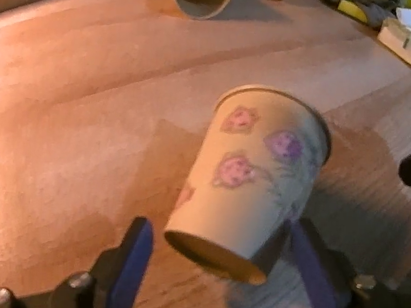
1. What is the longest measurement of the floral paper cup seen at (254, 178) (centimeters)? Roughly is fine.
9 cm
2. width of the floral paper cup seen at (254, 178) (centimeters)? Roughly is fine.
5 cm
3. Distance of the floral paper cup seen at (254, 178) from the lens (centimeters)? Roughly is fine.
12 cm
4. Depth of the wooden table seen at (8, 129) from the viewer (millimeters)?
174 mm
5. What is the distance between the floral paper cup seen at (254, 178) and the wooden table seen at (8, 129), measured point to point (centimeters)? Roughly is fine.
18 cm
